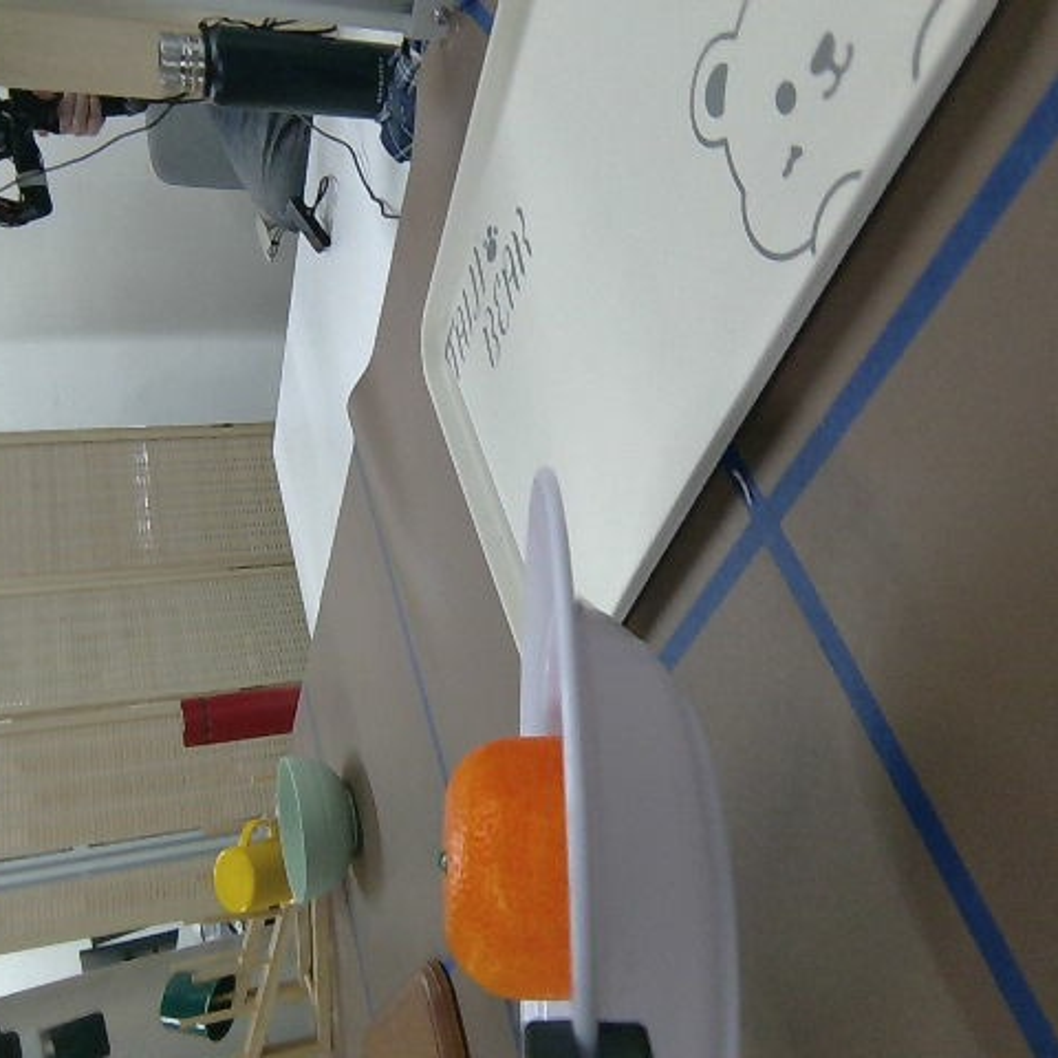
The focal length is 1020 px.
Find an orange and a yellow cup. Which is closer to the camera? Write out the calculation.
Orange: pixel (505, 805), depth ≈ 21.9 cm
Yellow cup: pixel (250, 876), depth ≈ 103.2 cm
Comparison: 21.9 < 103.2
Answer: orange
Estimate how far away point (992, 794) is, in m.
0.261
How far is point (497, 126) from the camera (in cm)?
51.9
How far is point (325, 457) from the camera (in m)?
1.447
